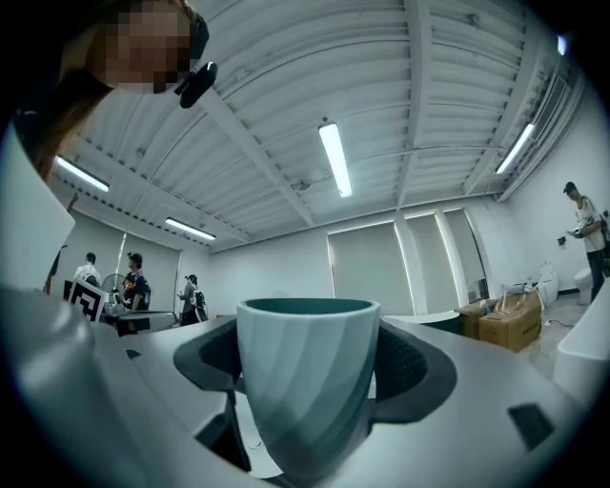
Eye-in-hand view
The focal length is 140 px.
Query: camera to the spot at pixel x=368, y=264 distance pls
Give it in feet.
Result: Approx. 12.7 ft.
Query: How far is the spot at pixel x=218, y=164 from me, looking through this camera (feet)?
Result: Approx. 7.5 ft.
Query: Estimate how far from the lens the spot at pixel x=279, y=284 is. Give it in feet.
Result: Approx. 14.9 ft.
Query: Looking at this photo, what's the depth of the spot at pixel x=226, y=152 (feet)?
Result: Approx. 6.9 ft.
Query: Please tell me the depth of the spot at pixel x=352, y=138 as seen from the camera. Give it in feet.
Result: Approx. 6.8 ft.
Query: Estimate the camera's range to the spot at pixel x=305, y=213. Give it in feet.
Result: Approx. 12.6 ft.
